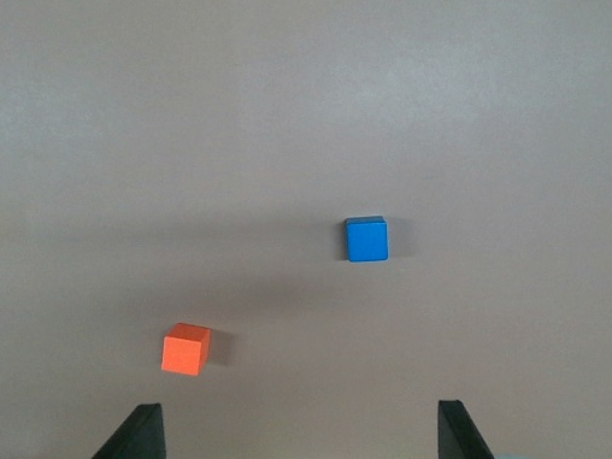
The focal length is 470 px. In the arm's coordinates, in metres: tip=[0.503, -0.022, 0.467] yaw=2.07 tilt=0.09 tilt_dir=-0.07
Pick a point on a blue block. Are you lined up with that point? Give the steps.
Blue block: at (368, 231)
Going straight down, the gripper lands at: (336, 217)
Offset right in the image ≈ 0.039 m
Offset up in the image ≈ -0.011 m
Image right, in the arm's axes = (cos(yaw), sin(yaw)) = (cos(2.07), sin(2.07)) = (-0.479, 0.878)
Image up, in the arm's axes = (-sin(yaw), cos(yaw)) = (-0.878, -0.479)
Move = offset right · image right + offset up · image up = 0.039 · (-0.479, 0.878) + (-0.011) · (-0.878, -0.479) = (-0.009, 0.040) m
Goal = tip + move = (0.503, -0.022) + (-0.009, 0.040) = (0.494, 0.018) m
Length of the move = √((-0.009)² + 0.040²) = 0.041 m
Lined up (within 0.02 m)? 0.041 ≥ 0.02, so no
